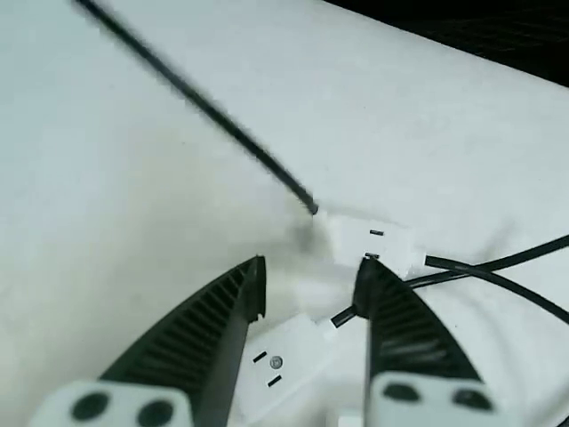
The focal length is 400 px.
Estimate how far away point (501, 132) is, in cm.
25.4
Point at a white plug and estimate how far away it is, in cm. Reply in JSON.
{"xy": [281, 360], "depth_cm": 20.2}
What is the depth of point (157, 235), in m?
0.232
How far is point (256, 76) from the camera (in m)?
0.280
